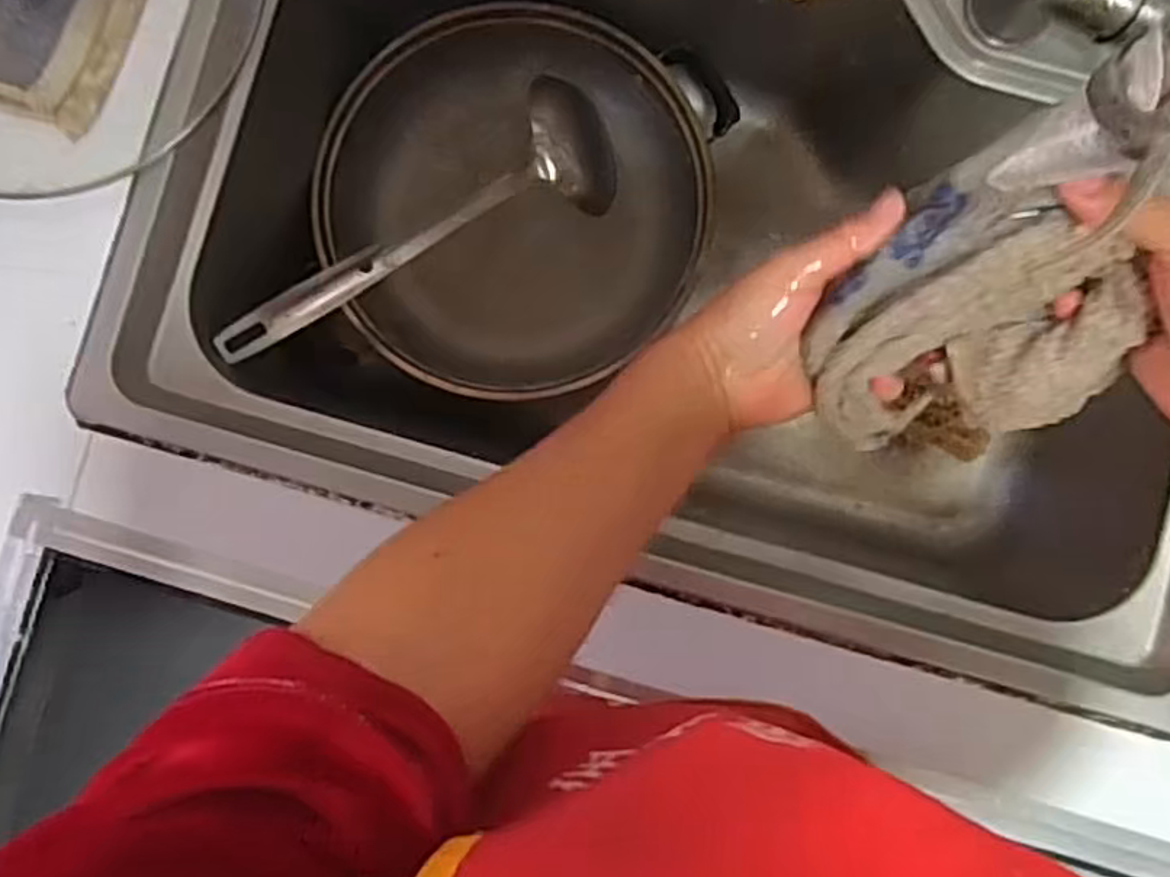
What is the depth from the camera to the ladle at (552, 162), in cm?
65.1
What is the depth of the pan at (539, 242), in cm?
72.1
